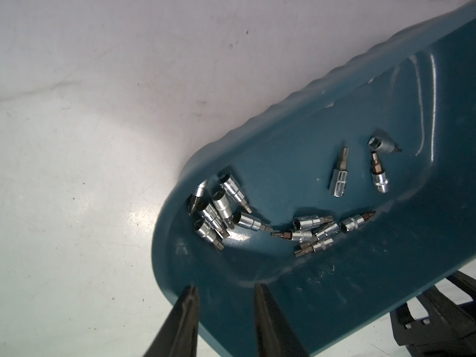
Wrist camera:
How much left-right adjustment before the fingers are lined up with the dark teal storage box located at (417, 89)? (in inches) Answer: Right 6.3 in.
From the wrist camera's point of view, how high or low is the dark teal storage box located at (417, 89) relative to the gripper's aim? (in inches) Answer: Up 3.0 in.
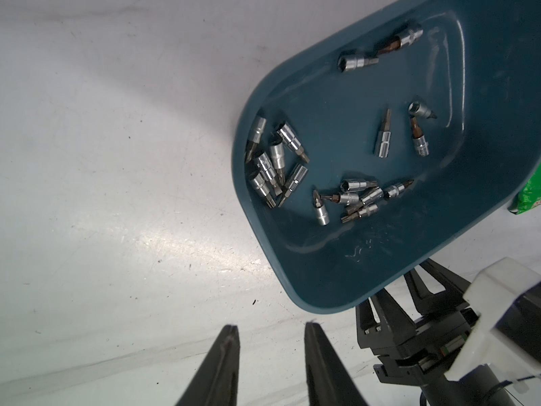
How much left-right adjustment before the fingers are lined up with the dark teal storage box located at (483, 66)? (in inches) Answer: Right 7.6 in.
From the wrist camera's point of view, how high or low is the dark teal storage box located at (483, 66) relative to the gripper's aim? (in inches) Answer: Up 3.8 in.
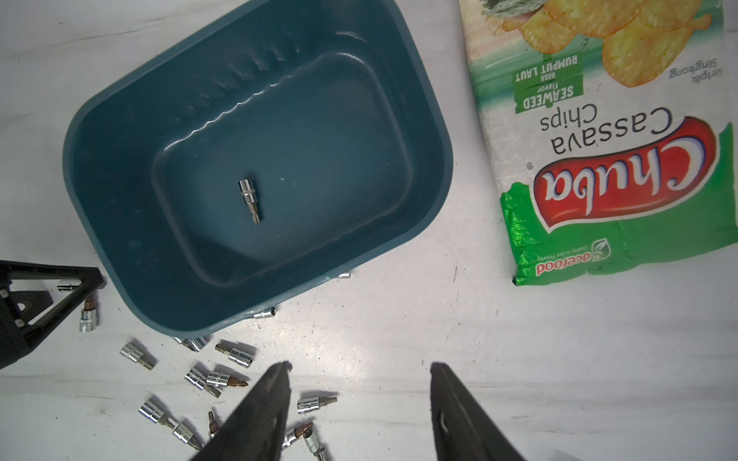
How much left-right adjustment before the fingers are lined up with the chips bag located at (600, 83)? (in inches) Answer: Right 7.2 in.
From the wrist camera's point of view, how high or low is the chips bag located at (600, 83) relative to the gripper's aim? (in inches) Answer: Up 3.7 in.
